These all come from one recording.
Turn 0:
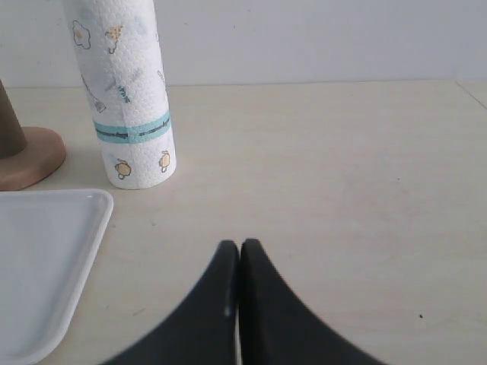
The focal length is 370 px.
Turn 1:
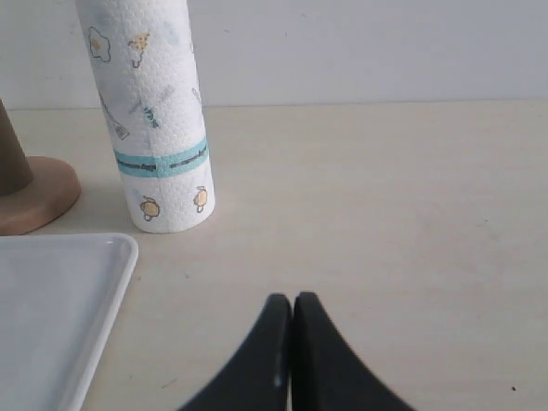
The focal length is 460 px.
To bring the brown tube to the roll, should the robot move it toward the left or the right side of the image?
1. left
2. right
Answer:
2. right
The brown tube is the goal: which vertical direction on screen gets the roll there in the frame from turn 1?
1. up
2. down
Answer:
2. down
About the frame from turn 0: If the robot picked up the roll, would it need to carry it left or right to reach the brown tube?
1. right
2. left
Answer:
2. left
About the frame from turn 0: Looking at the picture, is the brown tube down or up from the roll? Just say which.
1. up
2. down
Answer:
2. down
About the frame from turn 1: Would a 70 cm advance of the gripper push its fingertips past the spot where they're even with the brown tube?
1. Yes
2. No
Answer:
1. Yes
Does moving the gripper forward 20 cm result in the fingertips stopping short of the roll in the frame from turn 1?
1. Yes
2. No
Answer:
1. Yes
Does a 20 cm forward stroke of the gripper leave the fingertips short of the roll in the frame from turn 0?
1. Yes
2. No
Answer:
1. Yes
